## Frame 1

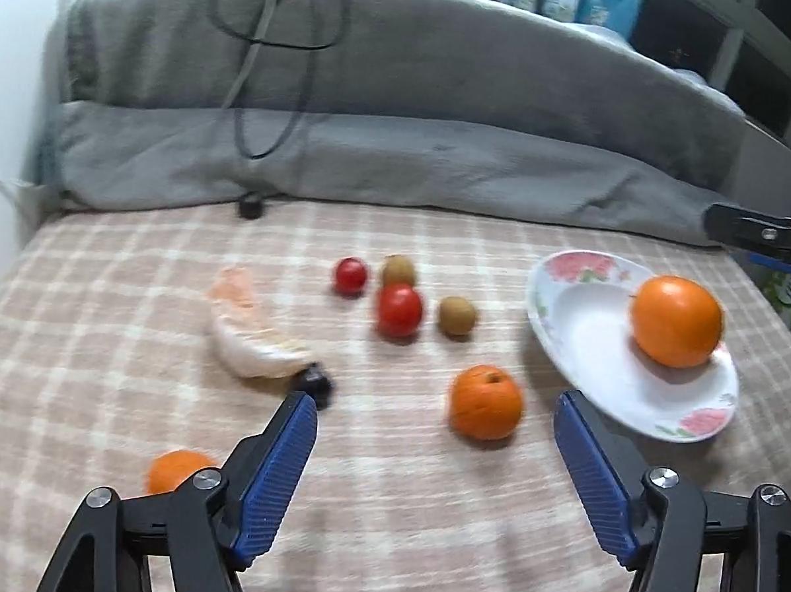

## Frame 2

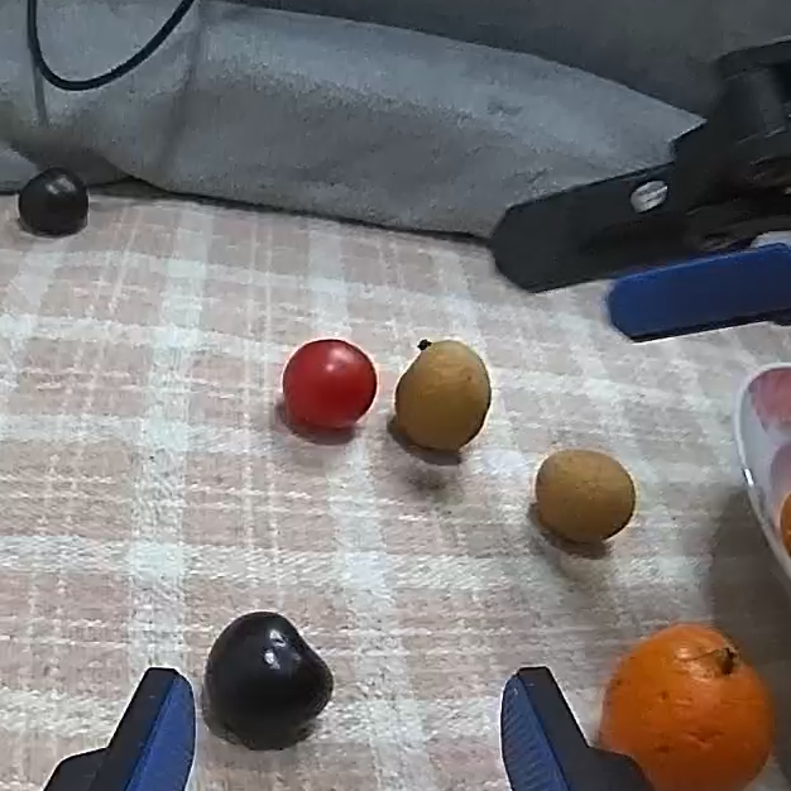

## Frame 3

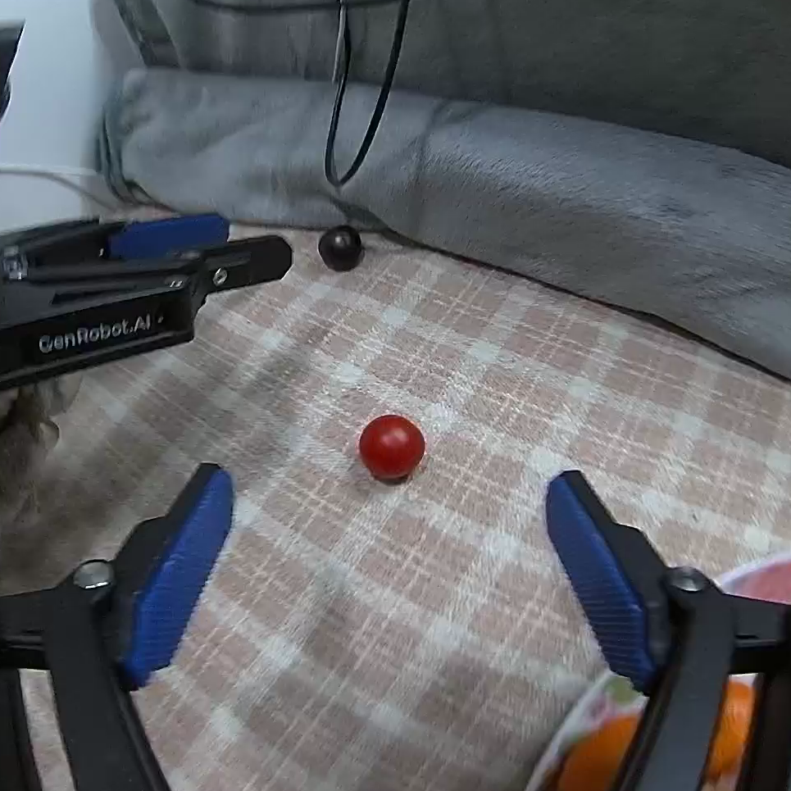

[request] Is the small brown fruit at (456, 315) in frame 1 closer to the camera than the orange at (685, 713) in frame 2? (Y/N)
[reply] N
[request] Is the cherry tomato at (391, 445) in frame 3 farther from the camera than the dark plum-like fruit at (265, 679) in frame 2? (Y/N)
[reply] Y
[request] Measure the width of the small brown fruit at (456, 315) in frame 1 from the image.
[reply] roughly 1.0 in
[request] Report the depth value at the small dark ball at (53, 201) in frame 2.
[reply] roughly 9.3 in
